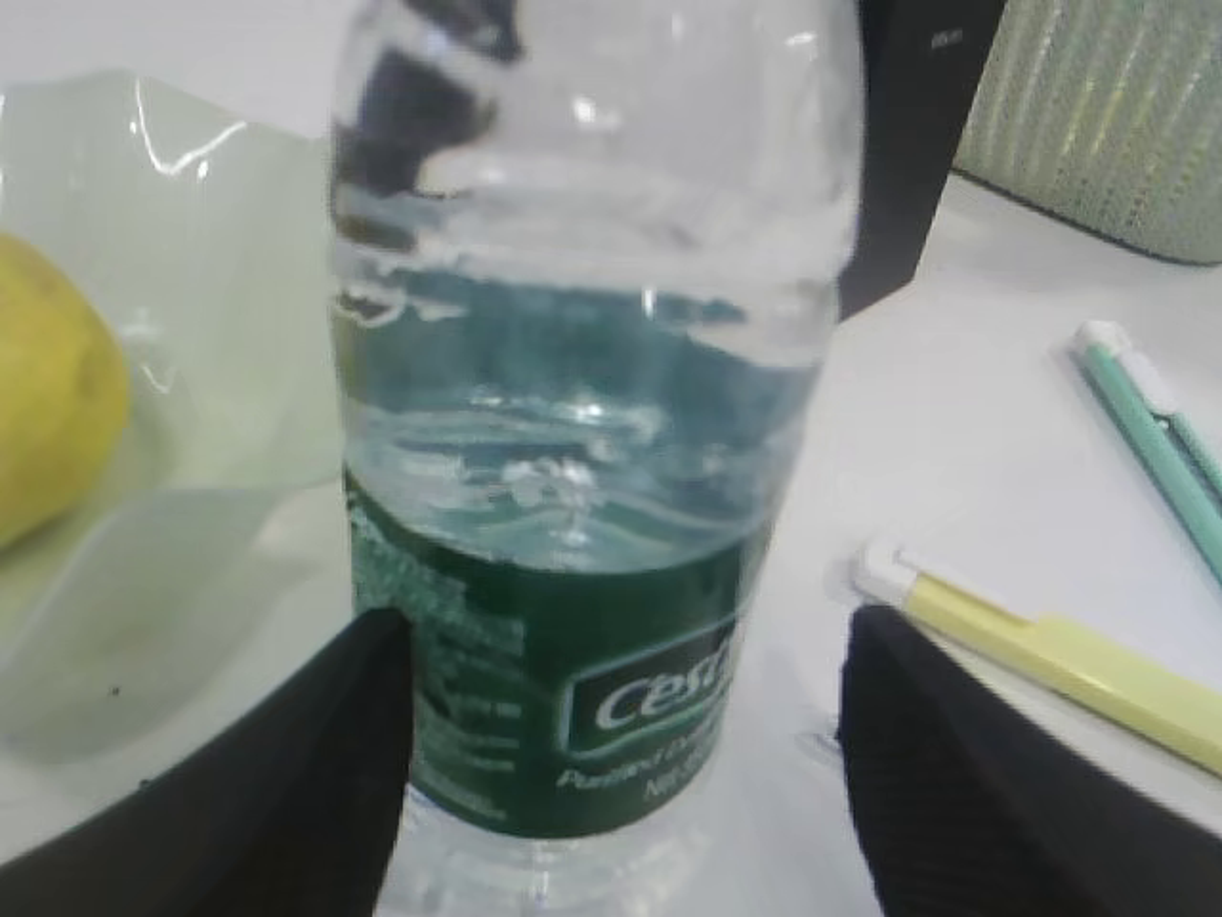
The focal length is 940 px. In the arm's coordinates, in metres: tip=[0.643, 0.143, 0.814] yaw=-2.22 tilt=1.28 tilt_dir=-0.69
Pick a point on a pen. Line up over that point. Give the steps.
Pen: pixel (1054, 650)
Where the gripper would land: (599, 819)
Offset right in the picture ≈ 0.083 m
Offset up in the picture ≈ 0.036 m
Picture right, in the arm's axes = (cos(yaw), sin(yaw)) = (cos(-2.22), sin(-2.22)) = (-0.605, -0.797)
Picture up, in the arm's axes = (-sin(yaw), cos(yaw)) = (0.797, -0.605)
Move = offset right · picture right + offset up · picture up = 0.083 · (-0.605, -0.797) + 0.036 · (0.797, -0.605) = (-0.022, -0.088) m
Target = tip + move = (0.643, 0.143) + (-0.022, -0.088) = (0.621, 0.055) m
Length of the move = √((-0.022)² + (-0.088)²) = 0.091 m
Already lined up (within 0.02 m)? 0.091 ≥ 0.02, so no
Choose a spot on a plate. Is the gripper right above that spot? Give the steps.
Plate: pixel (180, 211)
Where the gripper would land: (599, 819)
Offset right in the picture ≈ -0.116 m
Offset up in the picture ≈ 0.161 m
Picture right, in the arm's axes = (cos(yaw), sin(yaw)) = (cos(-2.22), sin(-2.22)) = (-0.605, -0.797)
Picture up, in the arm's axes = (-sin(yaw), cos(yaw)) = (0.797, -0.605)
Move = offset right · picture right + offset up · picture up = -0.116 · (-0.605, -0.797) + 0.161 · (0.797, -0.605) = (0.198, -0.005) m
Target = tip + move = (0.643, 0.143) + (0.198, -0.005) = (0.841, 0.138) m
Length of the move = √(0.198² + (-0.005)²) = 0.198 m
Lined up (within 0.02 m)? 0.198 ≥ 0.02, so no
